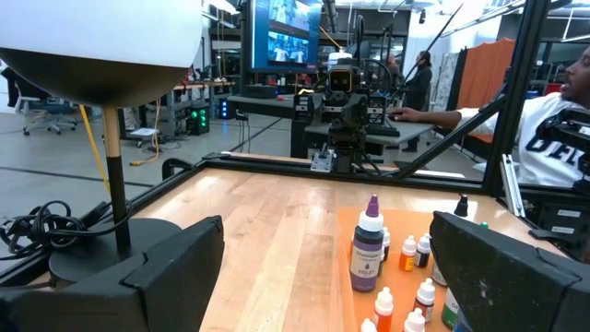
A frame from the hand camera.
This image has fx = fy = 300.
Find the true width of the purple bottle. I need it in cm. Approx. 3.4cm
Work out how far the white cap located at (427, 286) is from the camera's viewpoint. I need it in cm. Approx. 31.7cm
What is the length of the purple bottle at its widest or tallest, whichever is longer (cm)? Approx. 11.8cm
